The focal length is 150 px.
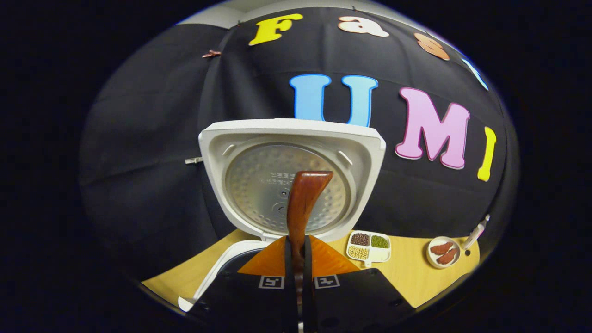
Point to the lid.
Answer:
[259,180]

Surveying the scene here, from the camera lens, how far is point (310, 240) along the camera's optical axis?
124 millimetres

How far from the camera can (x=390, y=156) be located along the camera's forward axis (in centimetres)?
45.3

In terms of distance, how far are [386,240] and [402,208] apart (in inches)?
6.76

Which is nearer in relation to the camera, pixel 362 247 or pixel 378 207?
pixel 362 247

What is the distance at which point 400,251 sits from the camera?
34.0 centimetres

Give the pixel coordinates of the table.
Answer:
[407, 273]

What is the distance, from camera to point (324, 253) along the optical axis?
100mm

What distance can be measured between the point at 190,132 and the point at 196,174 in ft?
0.873

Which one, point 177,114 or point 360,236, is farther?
point 177,114

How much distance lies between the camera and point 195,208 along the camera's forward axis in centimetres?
71.3

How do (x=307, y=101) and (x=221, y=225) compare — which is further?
(x=221, y=225)

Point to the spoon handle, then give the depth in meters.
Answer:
(303, 203), 0.103 meters

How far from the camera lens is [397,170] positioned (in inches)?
17.91

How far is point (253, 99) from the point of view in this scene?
578mm

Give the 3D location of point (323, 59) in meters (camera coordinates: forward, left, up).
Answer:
(0.421, -0.106, 0.490)

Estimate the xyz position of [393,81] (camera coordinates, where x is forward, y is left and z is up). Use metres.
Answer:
(0.356, -0.353, 0.367)

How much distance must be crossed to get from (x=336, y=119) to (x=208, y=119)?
0.619 m

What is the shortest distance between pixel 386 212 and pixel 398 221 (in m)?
0.088

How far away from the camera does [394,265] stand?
287 millimetres
